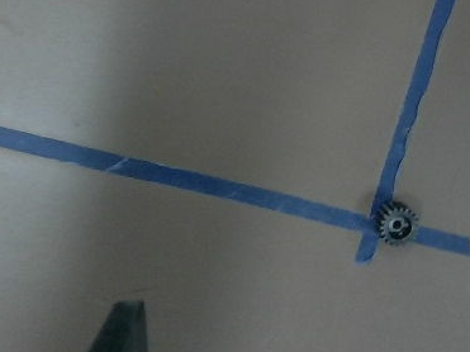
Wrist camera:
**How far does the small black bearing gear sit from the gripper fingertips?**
16 centimetres.

